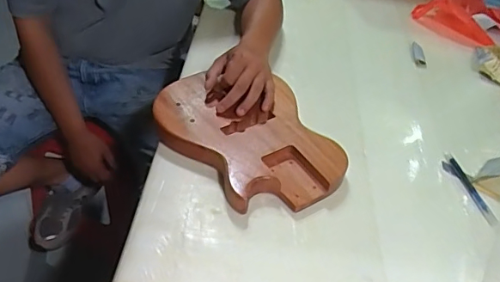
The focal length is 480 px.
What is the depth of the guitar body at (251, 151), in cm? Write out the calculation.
Edges: (188, 75), (315, 203)
True size ~ 27.6 cm
Size in pixels = sqrt((315 - 188)**2 + (203 - 75)**2) = 180 px
Depth = focal length * true size / size in pixels = 480 * 27.6 / 180 = 73.6 cm
